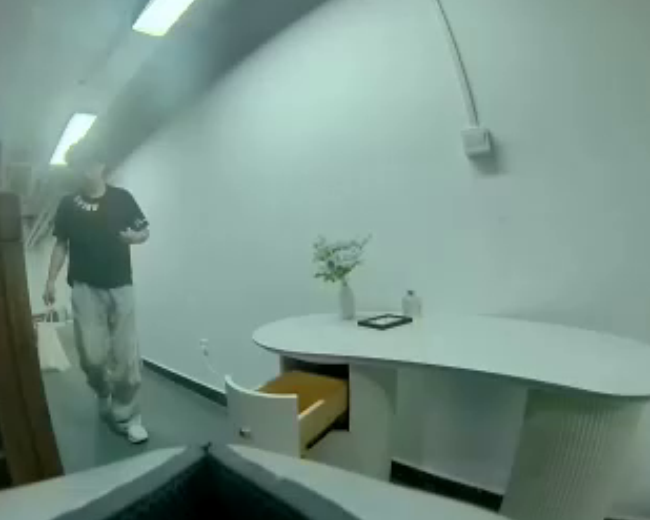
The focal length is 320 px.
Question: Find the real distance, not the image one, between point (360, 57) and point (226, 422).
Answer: 2.1 m

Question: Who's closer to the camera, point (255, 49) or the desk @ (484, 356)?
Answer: the desk @ (484, 356)

